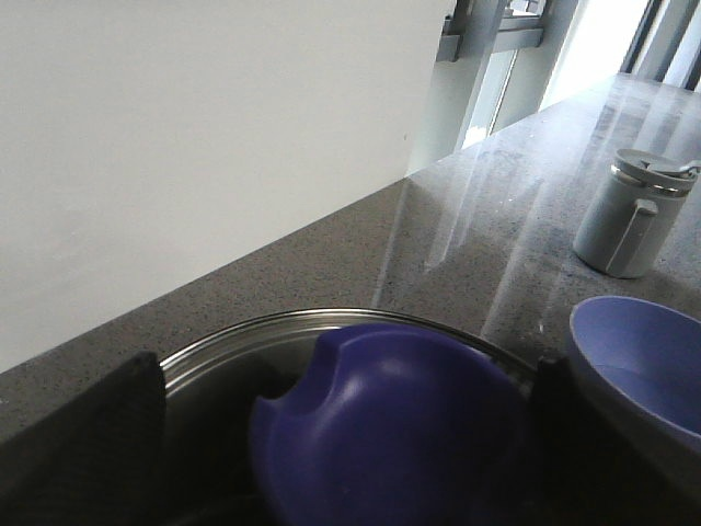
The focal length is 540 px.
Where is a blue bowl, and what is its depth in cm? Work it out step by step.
Position in the image: (402, 430)
Edge pixels: (251, 424), (530, 424)
Apparent span = 530 - 251 = 279 px
Physical span ~ 5.2 cm
Depth = focal length * physical span / apparent span = 540 * 5.2 / 279 = 10.1 cm
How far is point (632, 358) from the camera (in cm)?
44.4
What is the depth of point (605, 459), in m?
0.083
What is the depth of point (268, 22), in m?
0.395
